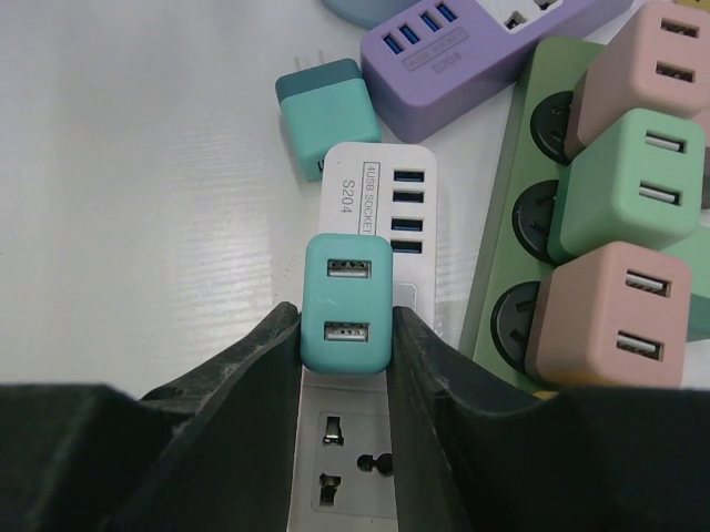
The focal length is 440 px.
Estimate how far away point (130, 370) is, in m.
0.193
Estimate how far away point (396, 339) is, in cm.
12.2
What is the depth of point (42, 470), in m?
0.031
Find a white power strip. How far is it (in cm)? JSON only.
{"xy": [363, 174], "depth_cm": 18.3}
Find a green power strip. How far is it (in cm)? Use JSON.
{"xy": [560, 60], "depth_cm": 19.7}
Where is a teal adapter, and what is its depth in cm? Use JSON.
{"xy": [324, 99], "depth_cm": 19.8}
